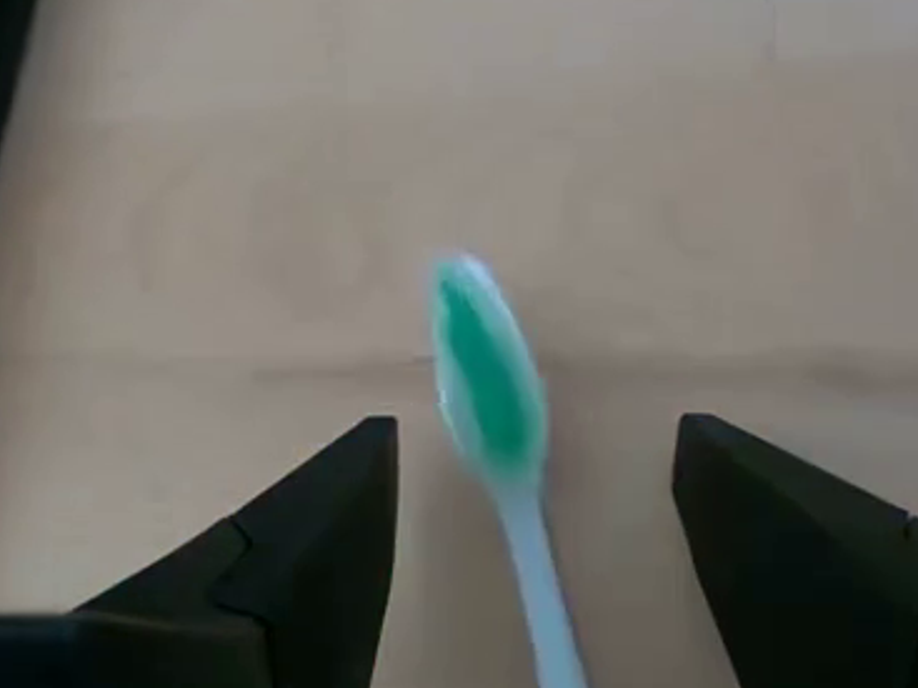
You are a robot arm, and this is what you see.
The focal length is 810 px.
**Question:** Quick sanity check: is the green-and-white toothbrush at [504, 471] closer than 2 centimetres to the end effector tips?
**Answer:** yes

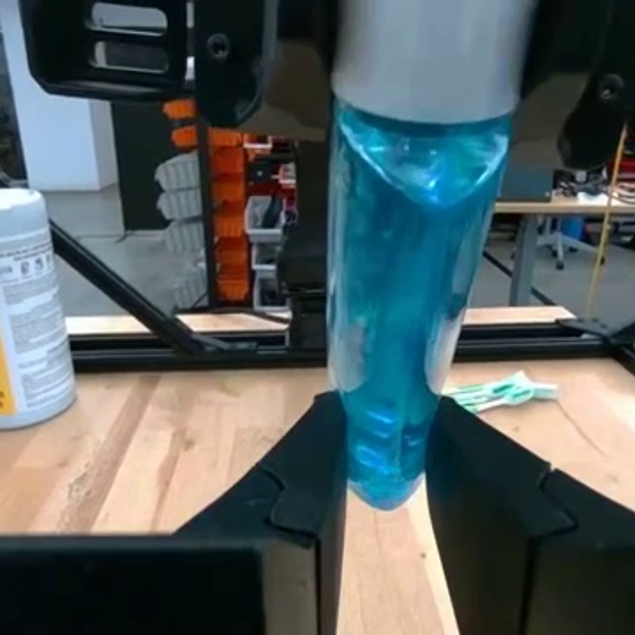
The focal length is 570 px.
**Question:** Quick sanity check: is the blue tube at [399, 302] closer than 2 centimetres to the end effector tips?
**Answer:** no

